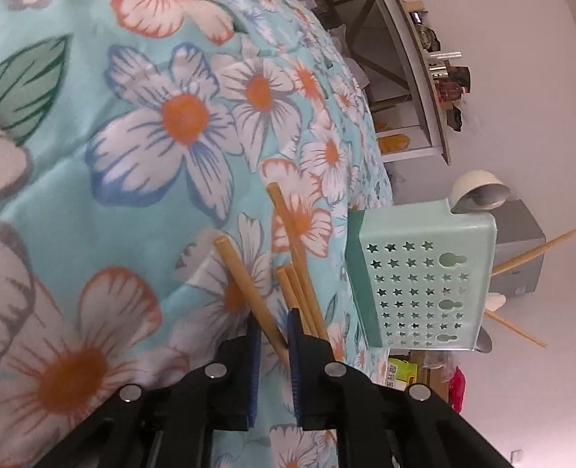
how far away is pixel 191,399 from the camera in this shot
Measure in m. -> 0.06 metres or so.
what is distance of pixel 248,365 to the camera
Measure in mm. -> 78 millimetres.
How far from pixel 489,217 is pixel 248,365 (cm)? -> I get 21 centimetres.
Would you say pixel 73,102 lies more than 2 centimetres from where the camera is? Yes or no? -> yes
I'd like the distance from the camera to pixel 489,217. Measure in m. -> 0.18 metres from the camera.
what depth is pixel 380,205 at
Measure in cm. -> Around 39 centimetres.
